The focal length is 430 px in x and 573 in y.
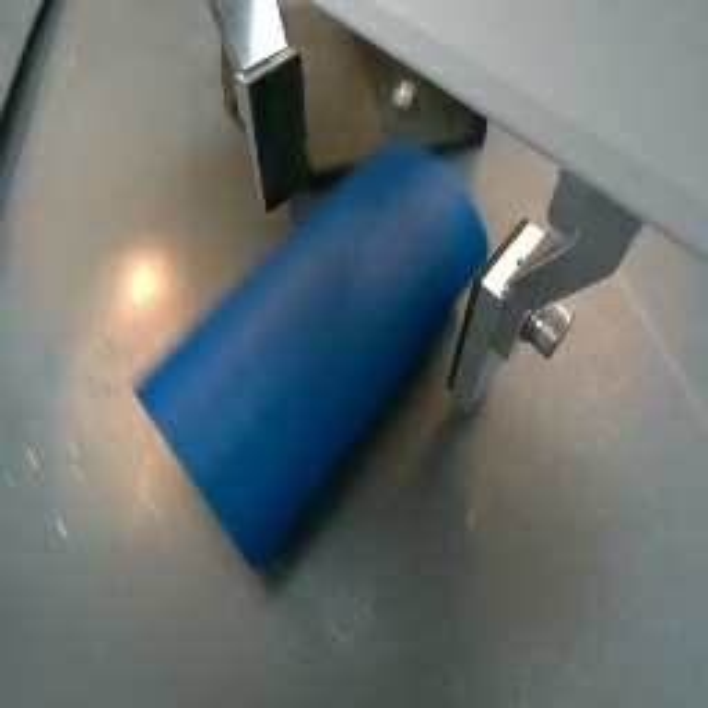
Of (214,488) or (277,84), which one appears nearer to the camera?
(214,488)

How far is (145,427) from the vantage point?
142 mm

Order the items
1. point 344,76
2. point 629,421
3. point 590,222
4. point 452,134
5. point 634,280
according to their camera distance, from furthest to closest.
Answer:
point 344,76 > point 452,134 > point 634,280 > point 629,421 > point 590,222

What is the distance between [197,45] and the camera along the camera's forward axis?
0.252m

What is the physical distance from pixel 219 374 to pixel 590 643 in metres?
0.103

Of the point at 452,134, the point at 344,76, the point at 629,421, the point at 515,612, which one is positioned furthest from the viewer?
the point at 344,76

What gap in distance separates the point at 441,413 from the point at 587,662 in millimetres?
60

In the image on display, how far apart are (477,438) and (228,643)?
8.2 centimetres

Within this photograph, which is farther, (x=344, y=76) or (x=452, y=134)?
(x=344, y=76)

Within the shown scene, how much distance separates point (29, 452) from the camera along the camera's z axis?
0.141 m

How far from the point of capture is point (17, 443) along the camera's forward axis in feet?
0.468

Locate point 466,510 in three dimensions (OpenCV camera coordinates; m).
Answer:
(0.034, 0.033, 0.122)

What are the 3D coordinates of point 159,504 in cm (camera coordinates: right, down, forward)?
(-5.6, 3.4, 13.0)

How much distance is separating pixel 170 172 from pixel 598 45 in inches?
7.41

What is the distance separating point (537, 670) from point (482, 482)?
1.47 inches

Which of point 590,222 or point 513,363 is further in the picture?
point 513,363

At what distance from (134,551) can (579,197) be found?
135 millimetres

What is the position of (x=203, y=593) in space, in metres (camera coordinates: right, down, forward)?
(-0.039, 0.049, 0.117)

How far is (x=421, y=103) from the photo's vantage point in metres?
0.198

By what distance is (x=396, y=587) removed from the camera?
0.375 ft

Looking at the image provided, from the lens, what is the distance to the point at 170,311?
0.535 ft

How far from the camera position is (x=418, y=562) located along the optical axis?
117 millimetres

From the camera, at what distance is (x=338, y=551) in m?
0.120
